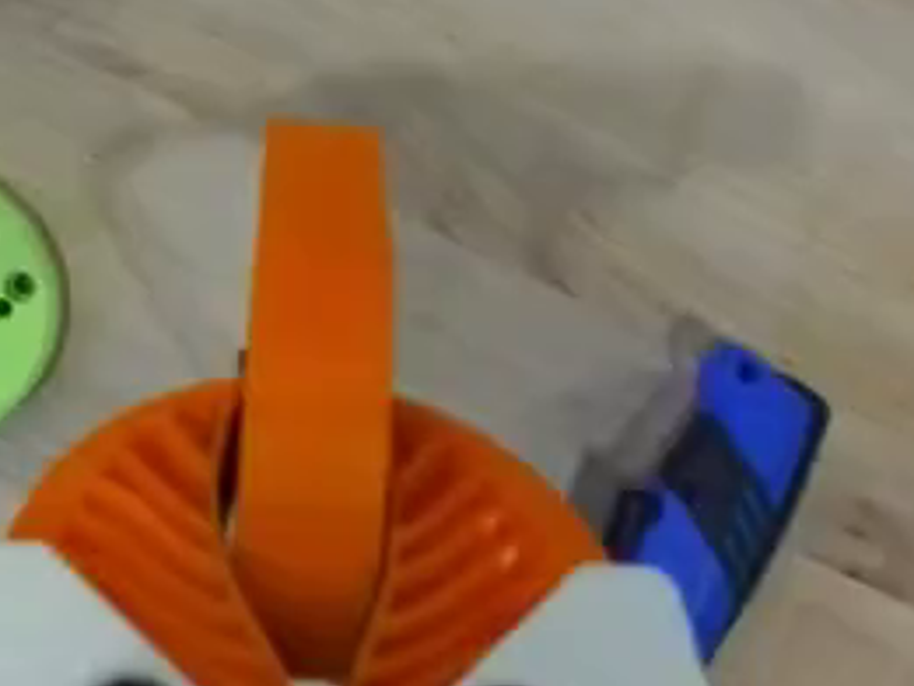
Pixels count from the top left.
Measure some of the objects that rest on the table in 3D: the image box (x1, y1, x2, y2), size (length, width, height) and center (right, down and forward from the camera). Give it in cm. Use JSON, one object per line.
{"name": "blue object", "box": [606, 343, 830, 662], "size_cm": [8.8, 4.5, 4.1], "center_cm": [7.8, 4.6, 43.0]}

